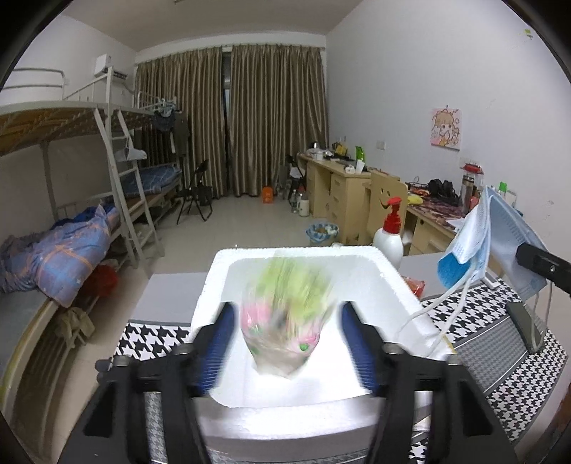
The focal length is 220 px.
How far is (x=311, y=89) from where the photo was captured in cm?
296.7

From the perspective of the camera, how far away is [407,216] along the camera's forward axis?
1.048 meters

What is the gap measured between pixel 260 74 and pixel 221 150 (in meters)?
1.463

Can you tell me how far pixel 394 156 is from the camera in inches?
70.39

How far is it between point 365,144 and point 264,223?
5.112 feet

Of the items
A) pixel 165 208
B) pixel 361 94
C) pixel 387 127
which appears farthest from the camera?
pixel 165 208

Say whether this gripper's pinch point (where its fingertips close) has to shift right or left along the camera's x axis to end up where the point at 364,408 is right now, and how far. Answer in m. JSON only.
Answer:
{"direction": "right", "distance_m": 0.038}

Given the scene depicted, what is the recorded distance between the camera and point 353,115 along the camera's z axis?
2.410 meters

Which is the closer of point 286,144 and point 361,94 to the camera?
point 361,94

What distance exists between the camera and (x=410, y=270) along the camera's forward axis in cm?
47.1

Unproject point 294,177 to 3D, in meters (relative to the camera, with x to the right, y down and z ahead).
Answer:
(0.102, -1.002, 3.013)

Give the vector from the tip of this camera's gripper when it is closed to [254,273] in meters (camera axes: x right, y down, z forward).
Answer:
(-0.032, -0.010, 0.086)

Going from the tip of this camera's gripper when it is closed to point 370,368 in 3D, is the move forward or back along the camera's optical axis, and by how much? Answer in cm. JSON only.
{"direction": "back", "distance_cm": 6.1}

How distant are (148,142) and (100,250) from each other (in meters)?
2.929

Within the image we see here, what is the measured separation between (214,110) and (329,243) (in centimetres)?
288.7

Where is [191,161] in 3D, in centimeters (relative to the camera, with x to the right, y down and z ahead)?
(-160.4, -144.5, 321.5)

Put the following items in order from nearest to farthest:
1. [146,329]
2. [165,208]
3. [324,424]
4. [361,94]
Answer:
[324,424] < [146,329] < [361,94] < [165,208]

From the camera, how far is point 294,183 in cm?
307.0

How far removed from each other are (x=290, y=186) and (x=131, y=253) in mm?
2336

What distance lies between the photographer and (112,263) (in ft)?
4.989

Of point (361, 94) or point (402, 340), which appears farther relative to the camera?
point (361, 94)

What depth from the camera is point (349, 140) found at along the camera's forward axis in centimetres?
266.7

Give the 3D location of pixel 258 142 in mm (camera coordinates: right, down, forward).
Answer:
(-472, -1734, 3286)

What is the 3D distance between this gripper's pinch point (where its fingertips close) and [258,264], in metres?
0.090

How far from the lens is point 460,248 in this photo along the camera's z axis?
0.321ft

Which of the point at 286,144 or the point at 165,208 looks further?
the point at 286,144

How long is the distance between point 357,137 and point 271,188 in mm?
1486
